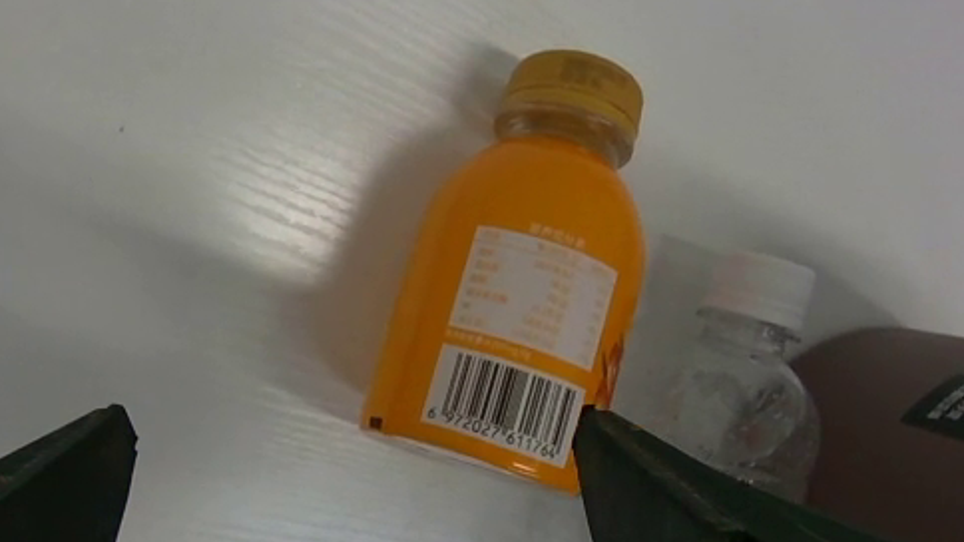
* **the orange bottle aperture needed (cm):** 5.8
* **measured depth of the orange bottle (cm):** 18.8
